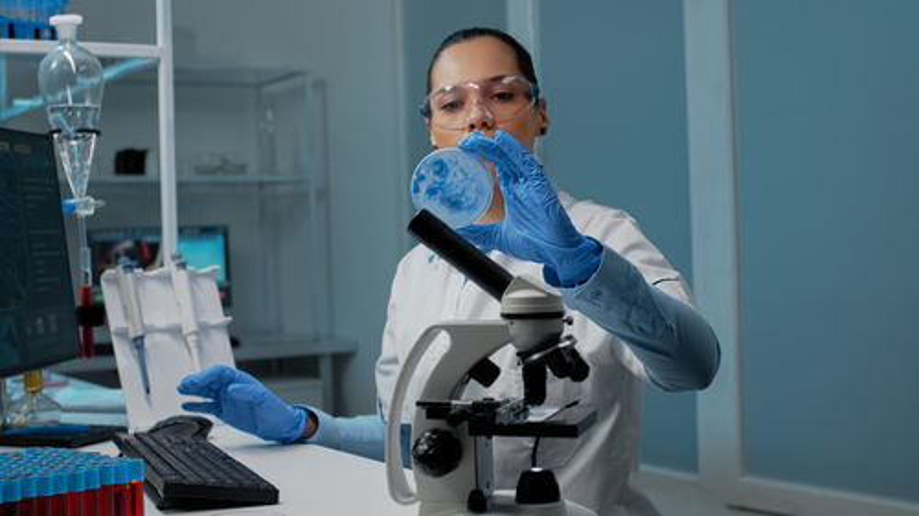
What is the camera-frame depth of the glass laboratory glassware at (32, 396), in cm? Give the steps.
Edge pixels: (33, 370), (33, 427)
Real size across the line of sight ~ 10.0 cm
Size in pixels = 427 - 370 = 57 px
Focal length ~ 1000 px
Depth = focal length * real size / size in pixels = 1000 * 10.0 / 57 = 175.4 cm
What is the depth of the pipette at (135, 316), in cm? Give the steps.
Edge pixels: (125, 255), (142, 387)
Real size across the line of sight ~ 24.1 cm
Size in pixels = sqrt((142 - 125)**2 + (387 - 255)**2) = 133 px
Depth = focal length * real size / size in pixels = 1000 * 24.1 / 133 = 181.2 cm
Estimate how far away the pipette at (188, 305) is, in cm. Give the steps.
Edge pixels: (176, 253), (197, 370)
Real size across the line of sight ~ 21.8 cm
Size in pixels = sqrt((197 - 176)**2 + (370 - 253)**2) = 119 px
Depth = focal length * real size / size in pixels = 1000 * 21.8 / 119 = 183.2 cm
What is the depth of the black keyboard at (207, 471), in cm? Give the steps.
Edge pixels: (116, 436), (277, 502)
Real size across the line of sight ~ 20.5 cm
Size in pixels = sqrt((277 - 116)**2 + (502 - 436)**2) = 174 px
Depth = focal length * real size / size in pixels = 1000 * 20.5 / 174 = 117.8 cm
